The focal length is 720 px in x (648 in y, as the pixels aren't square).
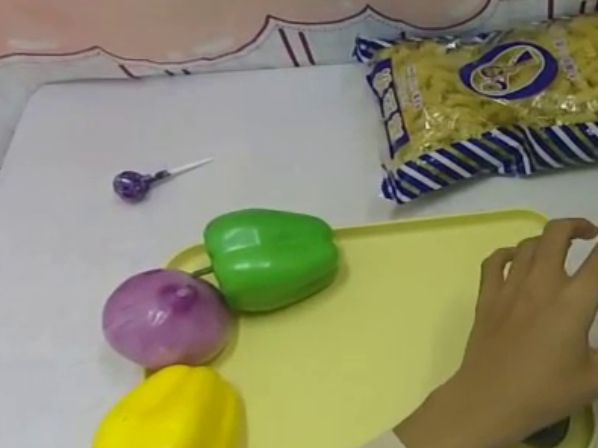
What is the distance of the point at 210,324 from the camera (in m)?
0.532

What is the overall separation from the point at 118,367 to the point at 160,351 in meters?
0.076

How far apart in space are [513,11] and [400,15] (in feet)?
0.318

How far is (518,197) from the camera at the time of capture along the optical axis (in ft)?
1.794

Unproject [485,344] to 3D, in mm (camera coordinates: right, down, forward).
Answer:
(97, 72, 377)

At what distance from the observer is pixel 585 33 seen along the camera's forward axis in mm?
565

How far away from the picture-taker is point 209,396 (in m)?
0.483

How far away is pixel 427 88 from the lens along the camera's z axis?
582 mm

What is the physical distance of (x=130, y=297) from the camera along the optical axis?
0.527 m

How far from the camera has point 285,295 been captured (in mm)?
545

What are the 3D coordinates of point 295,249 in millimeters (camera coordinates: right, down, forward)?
(-1, 20, 531)

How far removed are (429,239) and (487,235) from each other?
0.151 feet

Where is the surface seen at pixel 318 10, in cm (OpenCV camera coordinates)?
(1.8, -20.0, 64.1)

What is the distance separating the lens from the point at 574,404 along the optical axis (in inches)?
14.21

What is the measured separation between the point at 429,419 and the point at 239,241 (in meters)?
0.215

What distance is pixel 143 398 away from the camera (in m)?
0.487
